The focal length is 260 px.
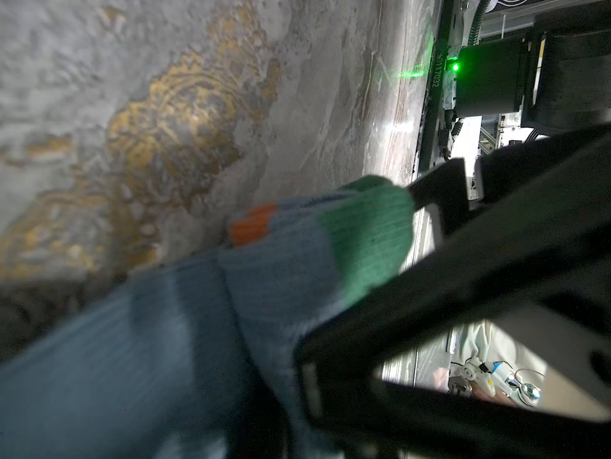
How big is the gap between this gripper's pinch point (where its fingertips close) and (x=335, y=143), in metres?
0.084

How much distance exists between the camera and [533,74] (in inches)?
8.06

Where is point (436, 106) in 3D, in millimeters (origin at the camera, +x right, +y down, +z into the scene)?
(121, -106, 227)

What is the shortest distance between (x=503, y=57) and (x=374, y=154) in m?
0.179

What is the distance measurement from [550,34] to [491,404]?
0.894 feet

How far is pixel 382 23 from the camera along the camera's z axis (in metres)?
0.133

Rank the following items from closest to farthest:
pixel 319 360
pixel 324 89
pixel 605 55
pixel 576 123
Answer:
pixel 319 360 → pixel 324 89 → pixel 605 55 → pixel 576 123

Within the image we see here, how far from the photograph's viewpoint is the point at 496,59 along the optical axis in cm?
21.3

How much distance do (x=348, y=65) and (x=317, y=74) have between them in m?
0.026

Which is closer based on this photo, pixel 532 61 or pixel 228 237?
pixel 228 237

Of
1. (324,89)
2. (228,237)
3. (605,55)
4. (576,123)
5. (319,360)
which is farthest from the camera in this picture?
(576,123)

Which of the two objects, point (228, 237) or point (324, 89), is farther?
point (324, 89)

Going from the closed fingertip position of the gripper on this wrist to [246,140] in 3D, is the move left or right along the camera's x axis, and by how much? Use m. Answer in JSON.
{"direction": "left", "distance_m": 0.020}

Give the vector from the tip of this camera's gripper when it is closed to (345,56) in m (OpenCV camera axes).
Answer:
(0.014, -0.117, 0.013)

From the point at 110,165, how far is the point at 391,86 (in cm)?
15.4

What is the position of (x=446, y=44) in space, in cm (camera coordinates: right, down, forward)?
(13.3, -16.1, 22.7)

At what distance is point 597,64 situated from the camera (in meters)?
0.171

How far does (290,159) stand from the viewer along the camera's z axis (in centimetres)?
9.0

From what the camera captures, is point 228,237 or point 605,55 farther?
point 605,55

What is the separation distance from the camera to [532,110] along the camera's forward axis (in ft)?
0.712

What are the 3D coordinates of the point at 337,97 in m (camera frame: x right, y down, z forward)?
(0.014, -0.053, 0.108)

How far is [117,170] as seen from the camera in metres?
0.051

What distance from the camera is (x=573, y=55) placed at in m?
0.177

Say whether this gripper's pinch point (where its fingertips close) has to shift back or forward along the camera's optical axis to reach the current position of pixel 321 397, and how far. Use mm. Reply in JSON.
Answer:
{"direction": "back", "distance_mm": 46}

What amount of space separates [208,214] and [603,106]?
289 millimetres

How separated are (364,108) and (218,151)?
90 millimetres

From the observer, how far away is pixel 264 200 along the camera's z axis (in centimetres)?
8.3
